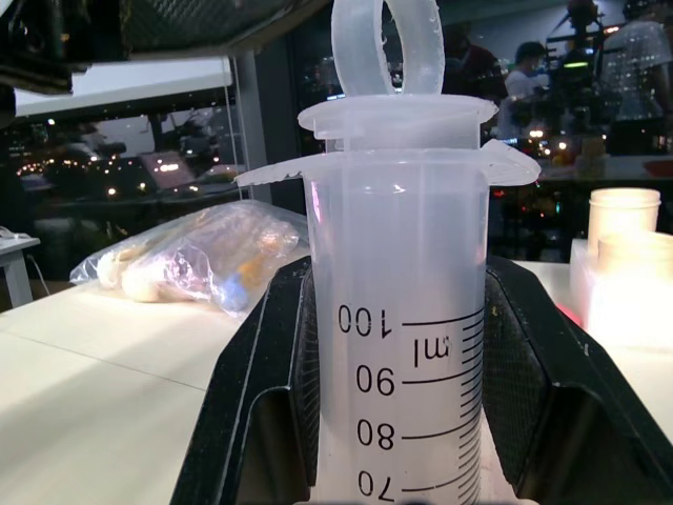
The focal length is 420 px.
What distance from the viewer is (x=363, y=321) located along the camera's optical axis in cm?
7.2

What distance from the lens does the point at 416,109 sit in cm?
6.9

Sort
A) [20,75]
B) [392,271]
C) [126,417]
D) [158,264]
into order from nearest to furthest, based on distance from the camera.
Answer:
[392,271] < [20,75] < [126,417] < [158,264]

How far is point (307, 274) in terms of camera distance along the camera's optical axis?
0.083 metres

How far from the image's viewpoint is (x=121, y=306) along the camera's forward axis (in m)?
0.525

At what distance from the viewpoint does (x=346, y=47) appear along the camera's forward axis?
0.072 metres

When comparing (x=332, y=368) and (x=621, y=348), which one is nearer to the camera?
(x=332, y=368)

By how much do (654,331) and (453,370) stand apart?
1.158 feet

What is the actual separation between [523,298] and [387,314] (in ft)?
0.078

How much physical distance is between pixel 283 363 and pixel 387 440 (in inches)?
1.06

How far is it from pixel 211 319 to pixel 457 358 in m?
0.427

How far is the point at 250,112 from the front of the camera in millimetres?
900

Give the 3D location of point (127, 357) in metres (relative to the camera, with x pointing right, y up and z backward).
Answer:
(-0.198, -0.102, -0.403)

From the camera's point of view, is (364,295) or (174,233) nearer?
(364,295)

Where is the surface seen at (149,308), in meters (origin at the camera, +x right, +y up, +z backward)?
(-0.224, -0.070, -0.512)

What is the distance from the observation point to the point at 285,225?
1.910 ft

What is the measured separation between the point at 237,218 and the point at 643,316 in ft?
1.571

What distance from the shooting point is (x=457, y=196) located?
69mm

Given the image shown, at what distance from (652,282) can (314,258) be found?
362 millimetres

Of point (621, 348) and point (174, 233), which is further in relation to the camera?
point (174, 233)

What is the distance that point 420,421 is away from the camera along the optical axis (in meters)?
0.073

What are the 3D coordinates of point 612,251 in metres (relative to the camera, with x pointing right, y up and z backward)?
(0.230, 0.000, -0.341)

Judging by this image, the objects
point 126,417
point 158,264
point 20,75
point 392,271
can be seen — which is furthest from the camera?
point 158,264
